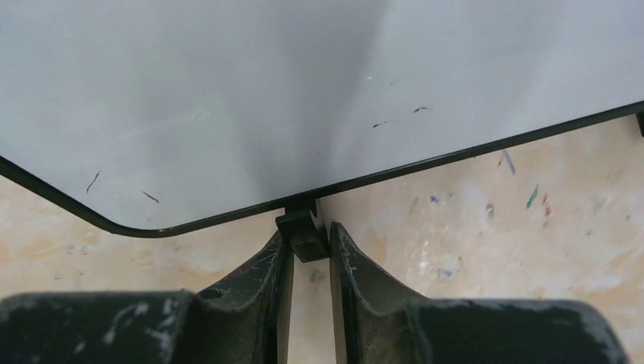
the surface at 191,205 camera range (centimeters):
12
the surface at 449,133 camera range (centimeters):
11
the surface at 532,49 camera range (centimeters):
9
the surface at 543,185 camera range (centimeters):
15
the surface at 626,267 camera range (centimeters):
15
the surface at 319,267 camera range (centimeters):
15
